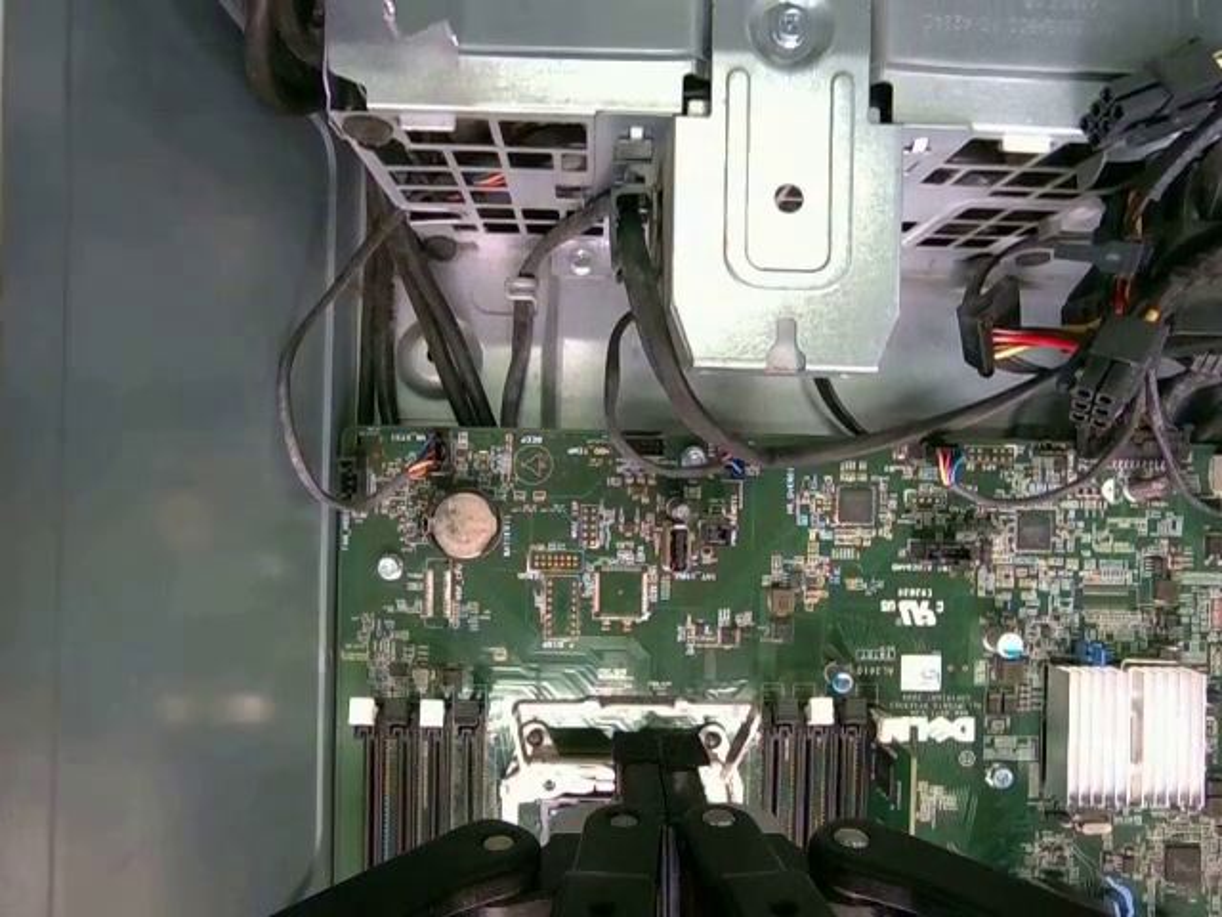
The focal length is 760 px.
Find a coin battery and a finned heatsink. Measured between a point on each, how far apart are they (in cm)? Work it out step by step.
Coin battery: at (463, 522), depth ~ 23.1 cm
Finned heatsink: at (1127, 734), depth ~ 23.1 cm
Gap in the image plane ~ 21.5 cm
Depth gap = 23.1 - 23.1 = 0.0 cm
Straight-line distance = sqrt(gap in the image plane**2 + depth gap**2) = sqrt(21.5**2 + 0.0**2) = 21.5 cm
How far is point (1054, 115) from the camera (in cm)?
16.1
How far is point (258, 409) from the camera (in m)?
0.186
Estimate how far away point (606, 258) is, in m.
0.249
